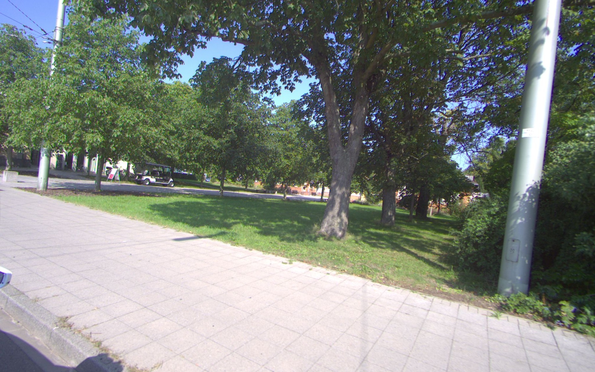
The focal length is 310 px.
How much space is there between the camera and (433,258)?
23.6 feet

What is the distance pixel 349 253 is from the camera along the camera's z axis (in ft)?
21.7

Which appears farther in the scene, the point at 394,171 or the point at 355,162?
the point at 394,171

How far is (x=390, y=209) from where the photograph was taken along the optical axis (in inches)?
512

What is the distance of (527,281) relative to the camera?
416cm

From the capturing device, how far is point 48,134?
11825 mm

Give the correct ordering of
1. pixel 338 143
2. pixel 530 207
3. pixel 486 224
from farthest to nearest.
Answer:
1. pixel 338 143
2. pixel 486 224
3. pixel 530 207

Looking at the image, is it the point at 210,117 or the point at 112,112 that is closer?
the point at 112,112

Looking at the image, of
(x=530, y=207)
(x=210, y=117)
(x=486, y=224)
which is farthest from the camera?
(x=210, y=117)

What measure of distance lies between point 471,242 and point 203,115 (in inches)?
737

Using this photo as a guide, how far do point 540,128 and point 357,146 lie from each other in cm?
422

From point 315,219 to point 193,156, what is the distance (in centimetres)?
1003

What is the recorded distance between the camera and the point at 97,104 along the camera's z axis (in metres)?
12.3

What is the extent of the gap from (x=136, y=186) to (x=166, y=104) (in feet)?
28.9

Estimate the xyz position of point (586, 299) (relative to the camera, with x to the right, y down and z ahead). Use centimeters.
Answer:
(354, 125, 377)

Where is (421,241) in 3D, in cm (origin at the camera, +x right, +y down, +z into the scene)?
(396, 145, 986)

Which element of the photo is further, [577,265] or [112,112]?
[112,112]

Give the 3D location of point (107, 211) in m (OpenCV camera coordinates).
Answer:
(-5.68, 0.49, 9.06)

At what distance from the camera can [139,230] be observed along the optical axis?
22.2ft

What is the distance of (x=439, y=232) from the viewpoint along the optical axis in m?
14.0

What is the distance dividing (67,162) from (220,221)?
30198mm

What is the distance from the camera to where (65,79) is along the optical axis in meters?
12.2

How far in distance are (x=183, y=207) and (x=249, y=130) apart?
10.0 meters
